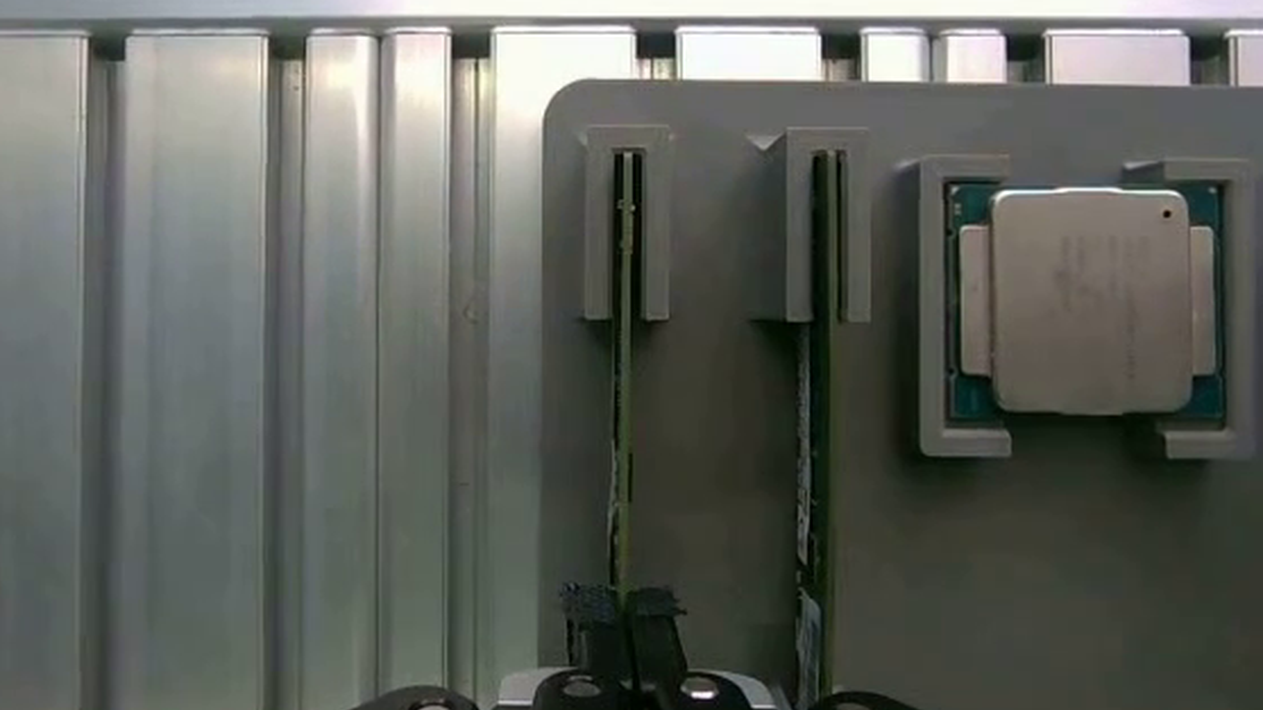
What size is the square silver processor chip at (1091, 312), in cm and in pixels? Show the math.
Actual span ≈ 4.3 cm
Opposite edges: (1089, 188), (1093, 413)
Span in pixels = √((1093 − 1089)² + (413 − 188)²) = 225 px
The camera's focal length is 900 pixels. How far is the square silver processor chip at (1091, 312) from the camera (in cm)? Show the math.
Depth = focal length × actual span ÷ span in pixels = 900 × 4.3 ÷ 225 = 17.2 cm
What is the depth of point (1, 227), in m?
0.19
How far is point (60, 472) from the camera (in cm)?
19.0
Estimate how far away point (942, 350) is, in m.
0.17
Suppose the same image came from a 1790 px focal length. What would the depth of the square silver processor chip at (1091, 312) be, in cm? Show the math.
Depth = focal length × actual span ÷ span in pixels = 1790 × 4.3 ÷ 225 = 34.2 cm
